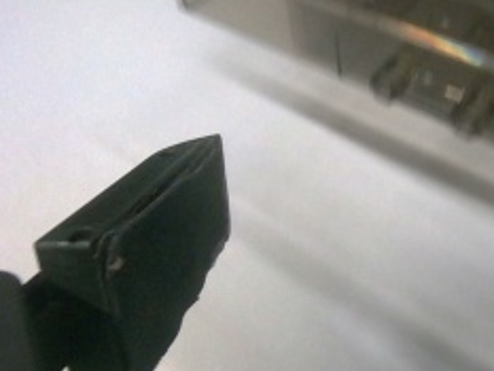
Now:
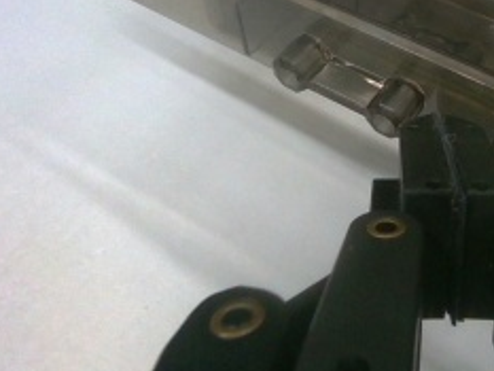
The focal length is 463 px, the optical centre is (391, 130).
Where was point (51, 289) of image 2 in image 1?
hidden
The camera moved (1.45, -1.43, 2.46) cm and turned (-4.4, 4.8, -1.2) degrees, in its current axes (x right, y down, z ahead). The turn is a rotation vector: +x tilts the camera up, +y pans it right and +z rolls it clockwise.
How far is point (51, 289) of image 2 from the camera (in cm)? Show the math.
In image 1: hidden, so can't triangulate
Depth by eye ≈ 15.2 cm
